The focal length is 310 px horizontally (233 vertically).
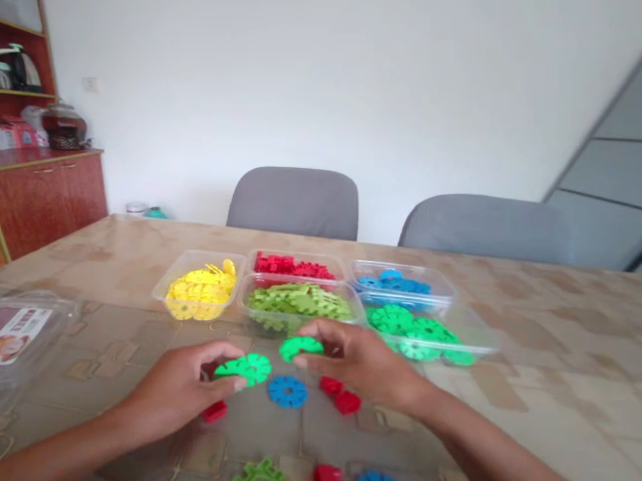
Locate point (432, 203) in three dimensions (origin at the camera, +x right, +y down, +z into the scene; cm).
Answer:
(26.2, -12.4, 84.0)

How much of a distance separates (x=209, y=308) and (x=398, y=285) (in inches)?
12.79

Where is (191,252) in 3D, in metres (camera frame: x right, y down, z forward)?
(-0.219, 0.028, 0.500)

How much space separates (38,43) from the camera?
1146 millimetres

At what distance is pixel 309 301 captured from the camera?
0.42 m

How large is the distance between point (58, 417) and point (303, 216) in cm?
82.0

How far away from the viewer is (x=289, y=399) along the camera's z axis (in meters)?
0.34

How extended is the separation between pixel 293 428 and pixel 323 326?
12.5 centimetres

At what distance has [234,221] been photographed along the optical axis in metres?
0.97

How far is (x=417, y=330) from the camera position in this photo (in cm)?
45.7

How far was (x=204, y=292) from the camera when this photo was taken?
42.3 cm

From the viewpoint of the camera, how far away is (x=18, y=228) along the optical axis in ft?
3.51

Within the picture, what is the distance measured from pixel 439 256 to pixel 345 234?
0.31m

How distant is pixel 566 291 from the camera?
72.5 cm

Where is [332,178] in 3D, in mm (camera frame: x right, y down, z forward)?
(28, -262, 998)

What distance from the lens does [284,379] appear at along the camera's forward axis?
1.166ft
